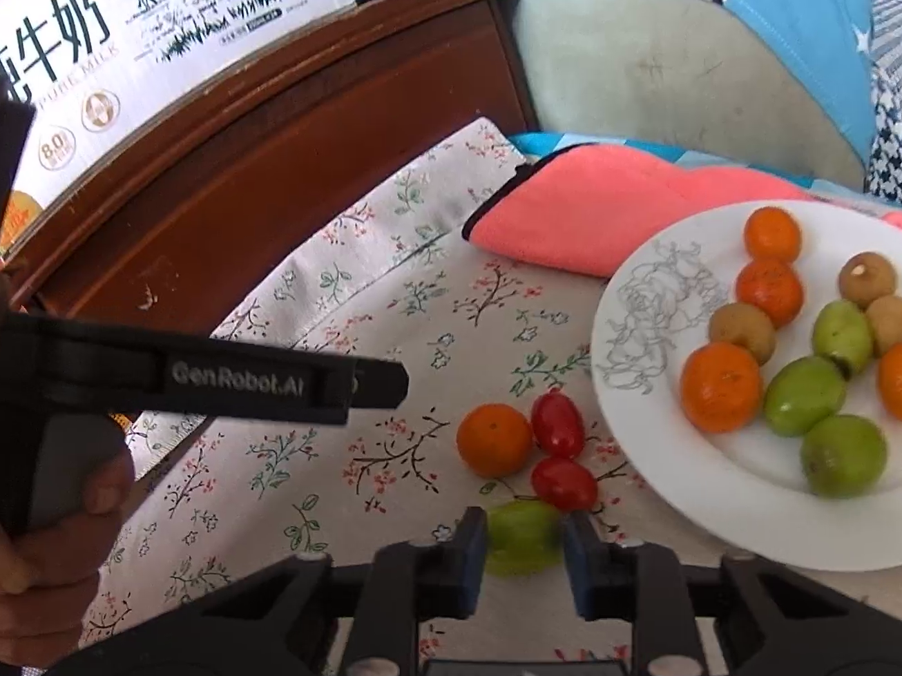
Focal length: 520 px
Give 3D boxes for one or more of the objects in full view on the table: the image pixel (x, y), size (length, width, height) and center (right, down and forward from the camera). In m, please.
red cherry tomato: [557, 425]; [0.026, 0.020, 0.016]; [0.044, 0.038, 0.204] m

